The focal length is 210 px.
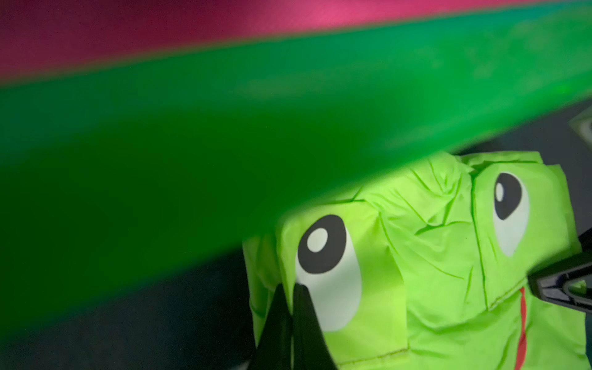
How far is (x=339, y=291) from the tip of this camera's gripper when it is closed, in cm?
2.6

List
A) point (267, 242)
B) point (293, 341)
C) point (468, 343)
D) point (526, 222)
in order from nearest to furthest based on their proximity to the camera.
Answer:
point (293, 341) → point (267, 242) → point (468, 343) → point (526, 222)

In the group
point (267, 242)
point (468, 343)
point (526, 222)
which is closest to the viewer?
point (267, 242)

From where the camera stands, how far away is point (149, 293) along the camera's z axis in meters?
0.092

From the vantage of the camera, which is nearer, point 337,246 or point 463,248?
point 337,246

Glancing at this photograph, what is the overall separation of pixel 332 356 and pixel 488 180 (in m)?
0.144

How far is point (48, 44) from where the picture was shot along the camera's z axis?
0.282 feet

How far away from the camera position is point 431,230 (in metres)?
0.127

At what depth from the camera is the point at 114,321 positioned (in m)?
0.088

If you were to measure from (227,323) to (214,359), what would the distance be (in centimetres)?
1.5

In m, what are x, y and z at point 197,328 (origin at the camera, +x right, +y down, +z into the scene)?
(-0.045, 0.064, 0.096)

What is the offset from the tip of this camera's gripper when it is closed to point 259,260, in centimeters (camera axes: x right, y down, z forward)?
(-1.6, -1.6, 0.1)

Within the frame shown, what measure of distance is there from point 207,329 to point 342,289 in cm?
6.7

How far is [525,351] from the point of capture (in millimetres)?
135

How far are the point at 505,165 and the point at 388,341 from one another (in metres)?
0.138

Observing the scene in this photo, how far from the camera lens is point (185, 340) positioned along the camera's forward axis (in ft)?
0.308

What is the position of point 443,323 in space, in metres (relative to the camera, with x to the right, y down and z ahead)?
(0.088, 0.078, 0.121)

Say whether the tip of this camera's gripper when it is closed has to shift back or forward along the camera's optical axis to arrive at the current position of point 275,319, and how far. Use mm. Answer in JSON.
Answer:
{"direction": "back", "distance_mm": 24}

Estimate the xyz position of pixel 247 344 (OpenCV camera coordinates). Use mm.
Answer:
(-23, 74, 101)

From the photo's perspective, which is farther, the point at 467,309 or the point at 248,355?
the point at 467,309

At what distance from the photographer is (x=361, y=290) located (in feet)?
0.364

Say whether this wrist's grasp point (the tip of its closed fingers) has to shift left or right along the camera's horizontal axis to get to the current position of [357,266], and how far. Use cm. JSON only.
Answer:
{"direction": "right", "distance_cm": 3.4}

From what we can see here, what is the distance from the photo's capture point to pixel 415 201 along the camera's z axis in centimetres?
12.6

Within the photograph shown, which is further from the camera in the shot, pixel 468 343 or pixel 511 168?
pixel 511 168

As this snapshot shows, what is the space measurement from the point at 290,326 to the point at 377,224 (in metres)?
0.072

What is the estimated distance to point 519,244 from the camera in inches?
5.58
